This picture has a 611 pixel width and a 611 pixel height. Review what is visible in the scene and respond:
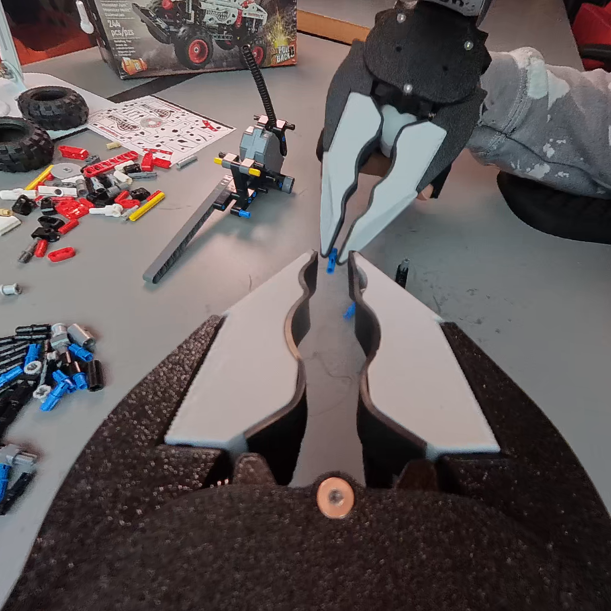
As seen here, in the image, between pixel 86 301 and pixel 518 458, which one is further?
pixel 86 301

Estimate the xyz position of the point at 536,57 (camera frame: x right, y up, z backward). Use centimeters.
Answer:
(18.3, 19.7, -23.1)

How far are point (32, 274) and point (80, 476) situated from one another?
23.5cm

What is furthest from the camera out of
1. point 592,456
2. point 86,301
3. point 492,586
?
point 86,301

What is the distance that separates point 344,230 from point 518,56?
193 mm

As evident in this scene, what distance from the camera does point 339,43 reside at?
0.61m

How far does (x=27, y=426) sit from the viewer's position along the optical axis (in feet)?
0.59

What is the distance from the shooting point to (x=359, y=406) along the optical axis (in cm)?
7.8

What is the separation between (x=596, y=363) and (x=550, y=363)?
35mm

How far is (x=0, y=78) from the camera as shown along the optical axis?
1.314 feet

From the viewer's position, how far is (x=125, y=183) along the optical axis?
0.29 meters

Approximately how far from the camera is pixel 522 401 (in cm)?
6.9

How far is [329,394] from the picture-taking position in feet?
0.64

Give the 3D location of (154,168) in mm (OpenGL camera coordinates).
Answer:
(-146, 135, -324)

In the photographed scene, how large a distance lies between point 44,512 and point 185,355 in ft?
0.45

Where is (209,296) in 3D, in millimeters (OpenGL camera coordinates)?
(-66, 7, -235)

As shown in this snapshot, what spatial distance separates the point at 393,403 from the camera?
7.1 cm

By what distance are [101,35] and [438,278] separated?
0.51 meters

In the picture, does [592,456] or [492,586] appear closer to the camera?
[492,586]

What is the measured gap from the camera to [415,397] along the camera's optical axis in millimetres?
72

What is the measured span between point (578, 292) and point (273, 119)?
302mm

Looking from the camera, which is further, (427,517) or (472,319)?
(472,319)

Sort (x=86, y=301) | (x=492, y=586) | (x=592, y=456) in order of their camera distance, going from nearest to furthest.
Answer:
(x=492, y=586) → (x=592, y=456) → (x=86, y=301)
